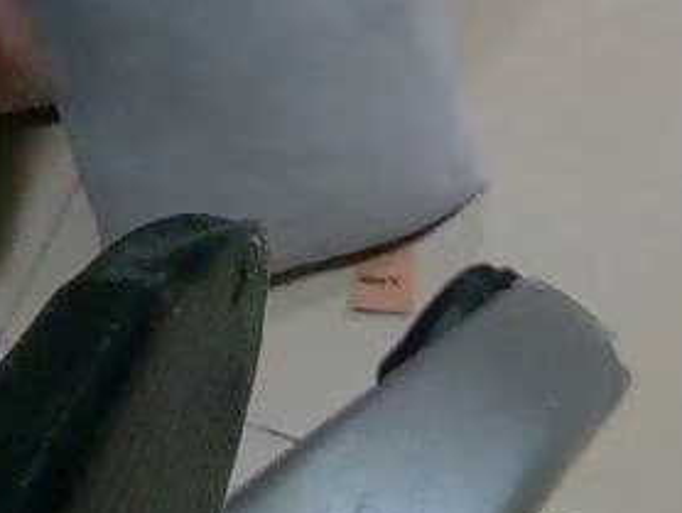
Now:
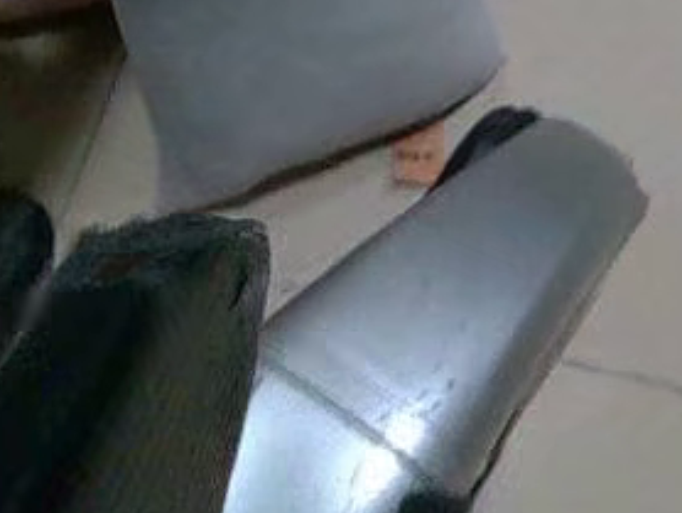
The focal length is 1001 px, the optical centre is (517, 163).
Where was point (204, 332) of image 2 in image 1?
on the gripper
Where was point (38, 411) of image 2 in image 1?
on the gripper
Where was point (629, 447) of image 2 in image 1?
out of view
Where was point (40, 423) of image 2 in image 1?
on the gripper
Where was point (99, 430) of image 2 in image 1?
on the gripper
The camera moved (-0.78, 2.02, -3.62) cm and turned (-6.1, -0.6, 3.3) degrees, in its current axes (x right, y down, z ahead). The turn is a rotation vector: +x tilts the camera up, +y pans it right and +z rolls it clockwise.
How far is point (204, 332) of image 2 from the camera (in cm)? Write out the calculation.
Match in image 1: it moves with the camera, so can't triangulate
Depth by eye: about 8.2 cm
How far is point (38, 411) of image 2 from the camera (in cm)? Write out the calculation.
Match in image 1: it moves with the camera, so can't triangulate
Depth by eye: about 6.3 cm
